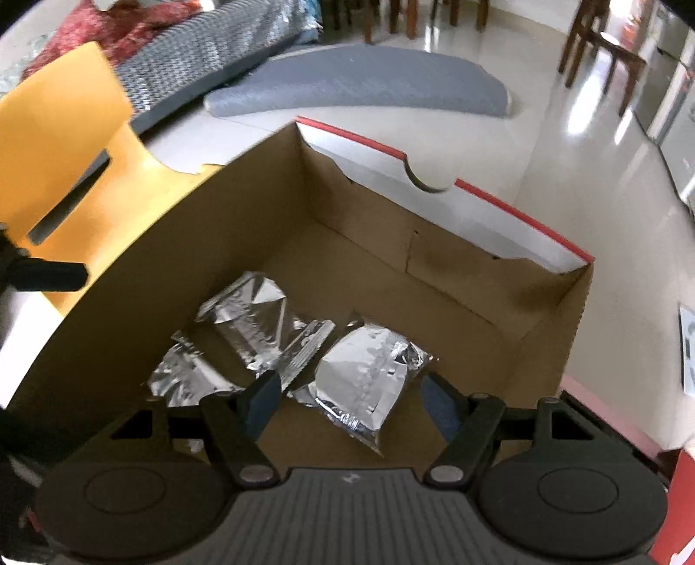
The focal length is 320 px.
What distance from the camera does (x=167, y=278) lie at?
20.7 centimetres

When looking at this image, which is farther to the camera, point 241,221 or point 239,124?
point 239,124

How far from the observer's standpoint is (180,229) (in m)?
0.195

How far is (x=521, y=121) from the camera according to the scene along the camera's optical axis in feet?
2.933

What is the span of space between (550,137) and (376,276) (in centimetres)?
103.3

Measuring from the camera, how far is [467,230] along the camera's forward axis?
0.199 meters

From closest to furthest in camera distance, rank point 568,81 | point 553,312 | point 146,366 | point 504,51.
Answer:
1. point 553,312
2. point 146,366
3. point 568,81
4. point 504,51

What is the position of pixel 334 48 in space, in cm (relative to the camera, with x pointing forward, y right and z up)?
(103.9, -6.6, 104.1)

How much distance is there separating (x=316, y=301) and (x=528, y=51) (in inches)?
94.11

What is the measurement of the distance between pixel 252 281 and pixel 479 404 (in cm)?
20.9

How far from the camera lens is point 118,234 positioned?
34.6 cm

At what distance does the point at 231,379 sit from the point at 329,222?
0.169 m

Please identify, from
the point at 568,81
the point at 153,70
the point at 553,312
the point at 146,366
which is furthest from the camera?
the point at 568,81

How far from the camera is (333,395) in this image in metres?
0.208

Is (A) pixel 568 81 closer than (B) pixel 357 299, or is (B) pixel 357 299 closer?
(B) pixel 357 299

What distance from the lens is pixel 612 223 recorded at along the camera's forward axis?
2.182ft

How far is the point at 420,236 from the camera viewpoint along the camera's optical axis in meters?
0.235

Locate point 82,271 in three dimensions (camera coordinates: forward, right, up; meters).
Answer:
(0.144, -0.160, 0.017)

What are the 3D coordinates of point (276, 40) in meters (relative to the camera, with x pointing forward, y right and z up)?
(0.982, -0.304, 1.063)

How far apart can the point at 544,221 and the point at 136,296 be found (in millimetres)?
796

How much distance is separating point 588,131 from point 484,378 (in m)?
1.337

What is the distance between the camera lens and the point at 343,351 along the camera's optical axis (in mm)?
222
